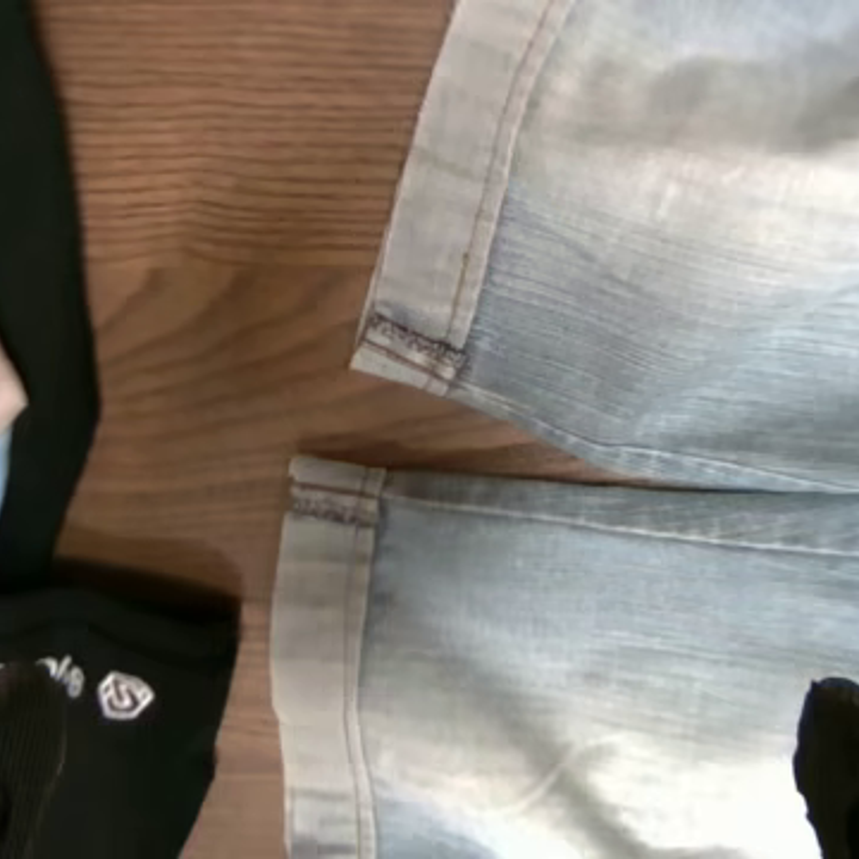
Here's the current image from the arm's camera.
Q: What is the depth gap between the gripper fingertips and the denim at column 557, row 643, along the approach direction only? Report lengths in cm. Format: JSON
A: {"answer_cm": 16.2}
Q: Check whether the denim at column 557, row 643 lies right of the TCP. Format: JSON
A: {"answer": true}
